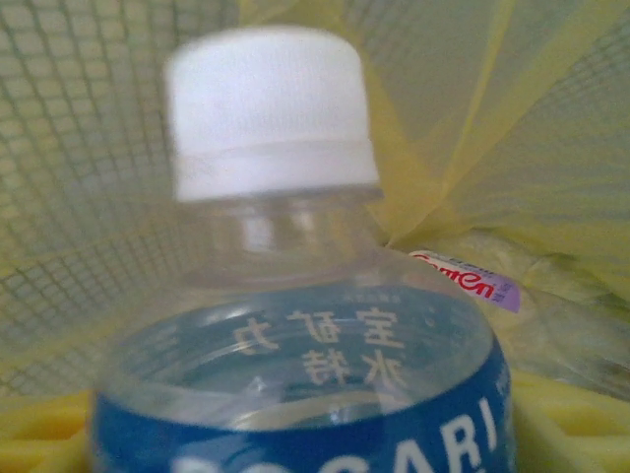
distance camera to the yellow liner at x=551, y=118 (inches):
3.6
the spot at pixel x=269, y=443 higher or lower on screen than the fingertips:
lower
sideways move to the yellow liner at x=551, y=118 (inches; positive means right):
2.2
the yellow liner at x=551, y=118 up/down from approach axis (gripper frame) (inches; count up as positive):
2.3
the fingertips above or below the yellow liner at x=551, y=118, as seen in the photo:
below
